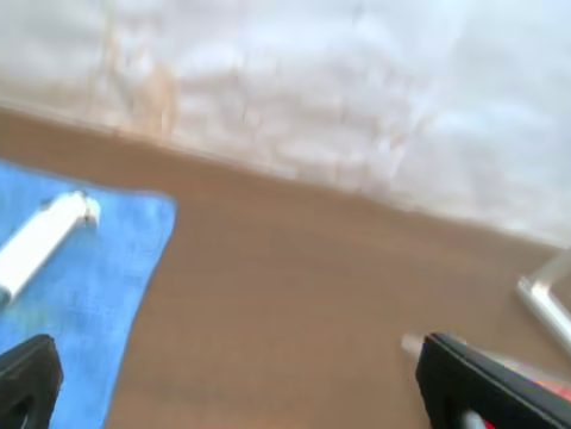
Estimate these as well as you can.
Q1. Would moving the gripper 300 mm in its pointing direction leave it still before the pipette at x=24, y=257?
A1. No

Q2. Is the pipette at x=24, y=257 left or right of the gripper, and by how much in millimeters?
A2. 174 mm to the left

